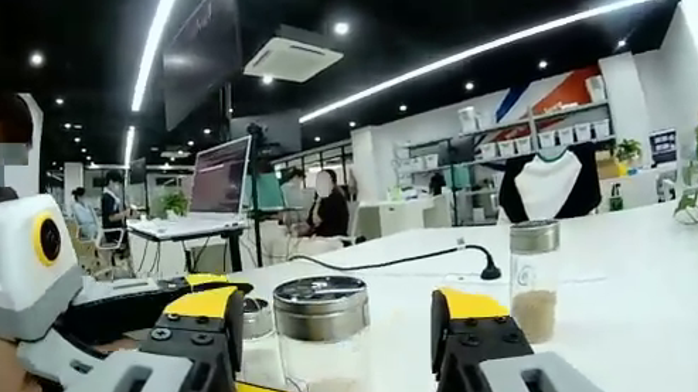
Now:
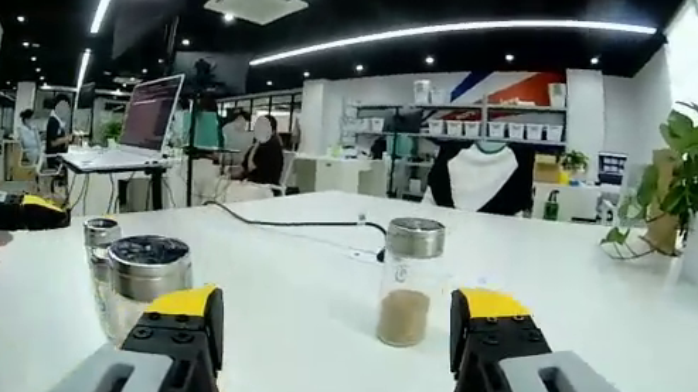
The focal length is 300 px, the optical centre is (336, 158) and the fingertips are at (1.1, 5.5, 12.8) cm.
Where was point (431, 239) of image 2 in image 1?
[551, 232]
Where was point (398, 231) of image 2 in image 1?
[518, 232]
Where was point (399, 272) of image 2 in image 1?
[521, 276]
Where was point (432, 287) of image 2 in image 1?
[556, 279]
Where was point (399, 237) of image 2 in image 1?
[521, 237]
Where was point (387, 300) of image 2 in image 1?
[516, 304]
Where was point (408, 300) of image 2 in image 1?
[537, 299]
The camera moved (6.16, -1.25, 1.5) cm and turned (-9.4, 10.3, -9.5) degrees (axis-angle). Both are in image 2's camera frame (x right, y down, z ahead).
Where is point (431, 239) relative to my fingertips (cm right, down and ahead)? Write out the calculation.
Same point in image 1: (551, 232)
Lens distortion: too large to triangulate
Depth ≈ 24.8 cm
Right of the camera ≈ 8.4 cm
Down from the camera ≈ 7.2 cm
From the fingertips = (right, down, depth) - fingertips = (8.4, 7.2, 24.8) - (1.1, 5.5, 12.8) = (7.3, 1.7, 12.0) cm
If I closed now, would that point be between the fingertips? no
